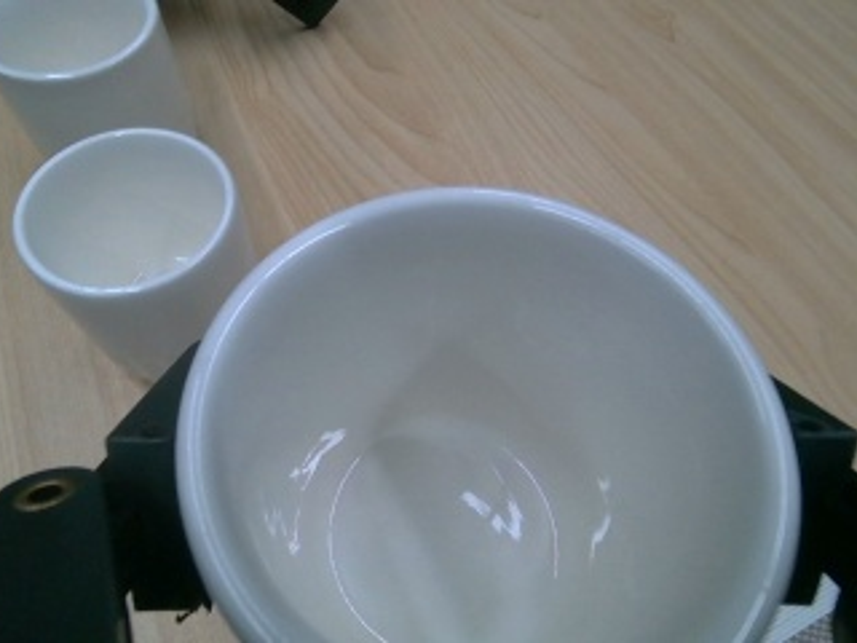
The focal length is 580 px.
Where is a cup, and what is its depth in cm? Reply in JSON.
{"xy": [502, 333], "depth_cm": 9.3}
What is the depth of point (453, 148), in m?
0.28
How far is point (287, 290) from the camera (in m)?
0.08
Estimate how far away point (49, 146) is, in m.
0.22
